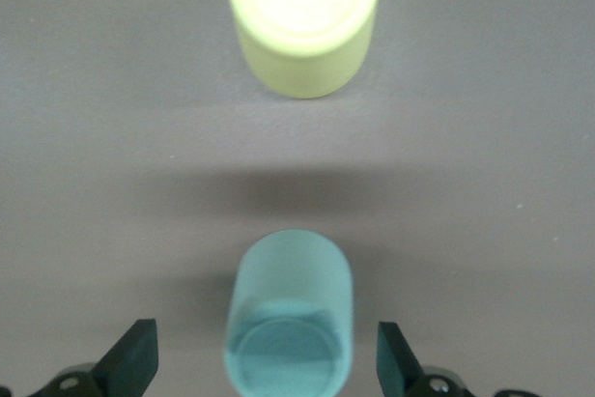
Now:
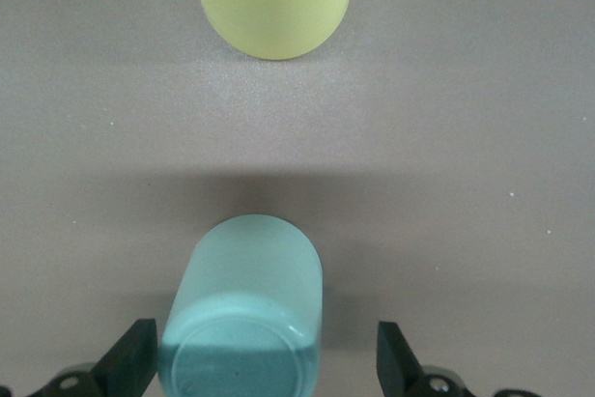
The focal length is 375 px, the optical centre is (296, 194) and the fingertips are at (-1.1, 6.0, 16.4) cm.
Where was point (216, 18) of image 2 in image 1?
[258, 71]
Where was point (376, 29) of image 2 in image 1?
[392, 68]
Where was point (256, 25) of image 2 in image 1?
[291, 80]
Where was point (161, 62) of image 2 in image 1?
[211, 104]
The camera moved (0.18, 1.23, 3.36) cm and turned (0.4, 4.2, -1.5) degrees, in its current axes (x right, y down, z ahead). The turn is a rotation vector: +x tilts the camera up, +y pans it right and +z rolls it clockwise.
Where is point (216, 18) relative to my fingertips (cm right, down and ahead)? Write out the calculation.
In image 1: (258, 71)
Lens distortion: small
Corrected for the turn = (258, 71) rotated by (-0.4, -4.2, 1.5) degrees = (233, 71)
Shift in y = 71 - 18 = 53 px
Pixels from centre = 71 - 194 = -123 px
Depth = (focal length * move down - pixels from centre * move ahead) / shift = (375 * 1.23 - (-123) * 3.36) / 53 = (461.25 - (-413.28)) / 53 = 874.53 / 53 = 16.5 cm
Right of the camera = (x - centre x) * depth / focal length = (216 - 296) * 16.5 / 375 = -3.5 cm
Down from the camera = (y - centre y) * depth / focal length = (18 - 194) * 16.5 / 375 = -7.7 cm
Offset = (right, down, depth) - fingertips = (-3.5, -7.7, 16.5) - (-1.1, 6.0, 16.4) = (-2.4, -13.7, 0.1) cm
Would closing now pinch that exact spot? no
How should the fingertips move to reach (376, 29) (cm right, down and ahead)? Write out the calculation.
In image 1: (392, 68)
Lens distortion: small
Corrected for the turn = (392, 68) rotated by (-0.4, -4.2, 1.5) degrees = (366, 75)
Shift in y = 75 - 29 = 46 px
Pixels from centre = 75 - 194 = -119 px
Depth = (focal length * move down - pixels from centre * move ahead) / shift = (375 * 1.23 - (-119) * 3.36) / 46 = (461.25 - (-399.84)) / 46 = 861.09 / 46 = 18.7 cm
Right of the camera = (x - centre x) * depth / focal length = (376 - 296) * 18.7 / 375 = 4.0 cm
Down from the camera = (y - centre y) * depth / focal length = (29 - 194) * 18.7 / 375 = -8.2 cm
Offset = (right, down, depth) - fingertips = (4.0, -8.2, 18.7) - (-1.1, 6.0, 16.4) = (5.1, -14.2, 2.3) cm
Would closing now pinch that exact spot? no
